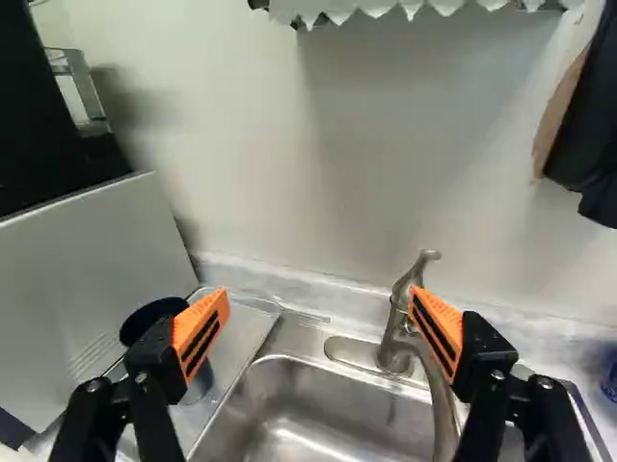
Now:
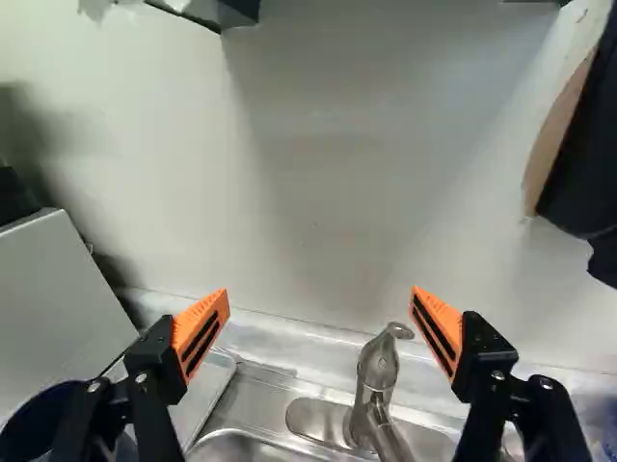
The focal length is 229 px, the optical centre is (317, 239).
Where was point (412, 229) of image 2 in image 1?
[439, 190]
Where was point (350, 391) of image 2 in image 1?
[375, 333]
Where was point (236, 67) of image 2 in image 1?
[307, 56]
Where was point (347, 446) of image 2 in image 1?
[376, 369]
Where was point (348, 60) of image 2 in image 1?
[398, 50]
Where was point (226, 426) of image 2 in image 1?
[275, 353]
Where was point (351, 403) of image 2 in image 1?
[378, 339]
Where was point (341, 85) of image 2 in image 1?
[391, 70]
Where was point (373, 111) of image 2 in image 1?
[415, 91]
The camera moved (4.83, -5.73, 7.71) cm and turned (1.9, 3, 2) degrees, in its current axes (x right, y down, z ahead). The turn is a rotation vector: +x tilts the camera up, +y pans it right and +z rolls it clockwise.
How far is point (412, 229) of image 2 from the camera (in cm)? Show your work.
Match in image 1: (439, 190)
Lens distortion: small
Corrected for the turn = (439, 190) rotated by (-1.9, -3, -2) degrees = (422, 195)
Shift in y = 195 - 229 = -34 px
Pixels from centre = 195 - 239 = -44 px
Depth = (focal length * move down - pixels from centre * move ahead) / shift = (229 * (-5.73) - (-44) * 7.71) / (-34) = (-1312.17 - (-339.24)) / (-34) = -972.93 / (-34) = 28.6 cm
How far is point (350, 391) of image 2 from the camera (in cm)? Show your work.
Match in image 1: (375, 333)
Lens distortion: small
Corrected for the turn = (375, 333) rotated by (-1.9, -3, -2) degrees = (366, 339)
Shift in y = 339 - 391 = -52 px
Pixels from centre = 339 - 239 = 100 px
Depth = (focal length * move down - pixels from centre * move ahead) / shift = (229 * (-5.73) - 100 * 7.71) / (-52) = (-1312.17 - 771) / (-52) = -2083.17 / (-52) = 40.1 cm
